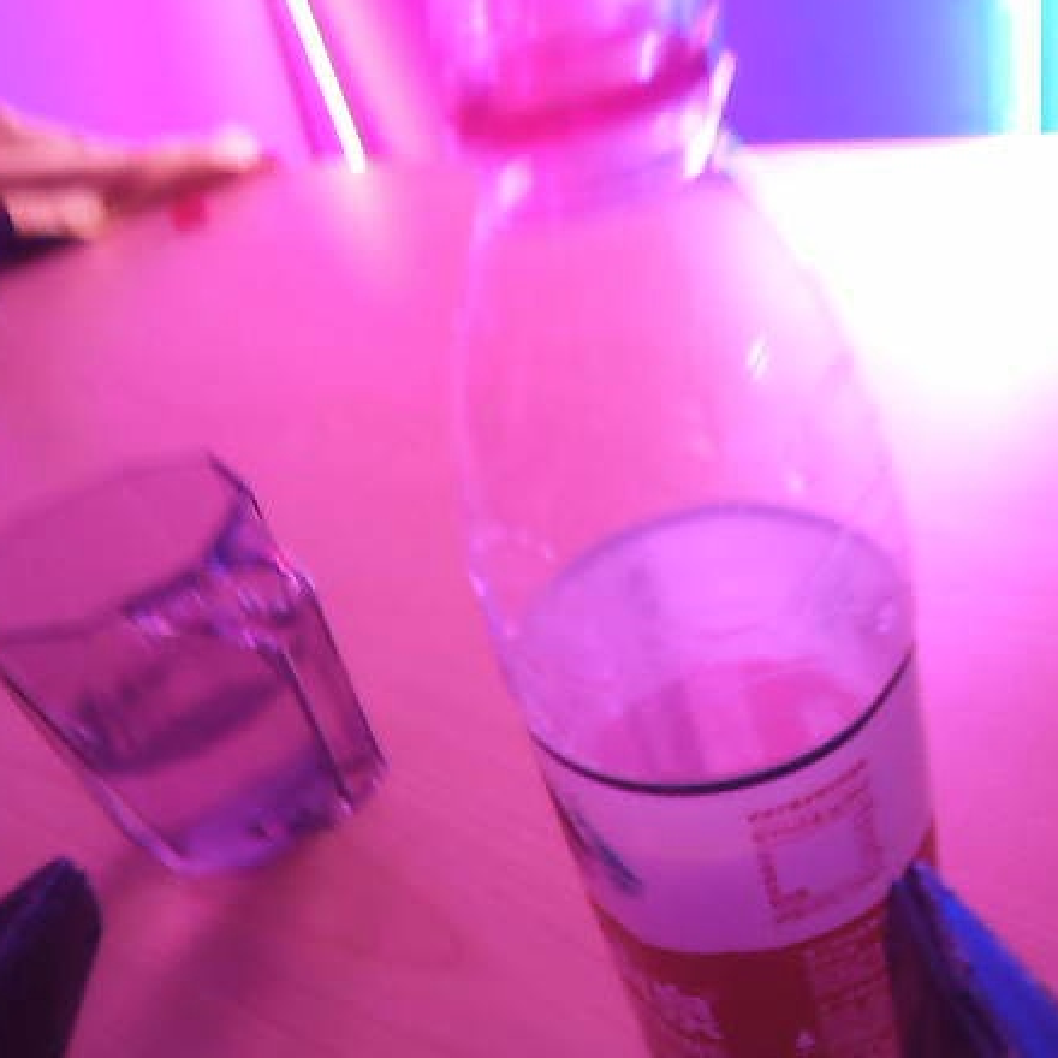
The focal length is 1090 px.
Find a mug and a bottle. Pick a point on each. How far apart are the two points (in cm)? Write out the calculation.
Mug: pixel (179, 662), depth ~ 27.7 cm
Bottle: pixel (705, 623), depth ~ 14.8 cm
Difference across the image ~ 12.3 cm
Depth difference = 27.7 - 14.8 = 12.9 cm
Straight-line distance = sqrt(difference across the image**2 + depth difference**2) = sqrt(12.3**2 + 12.9**2) = 17.8 cm
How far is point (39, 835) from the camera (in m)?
0.36
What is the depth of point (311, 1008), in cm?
28.6
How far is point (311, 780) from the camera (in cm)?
32.2
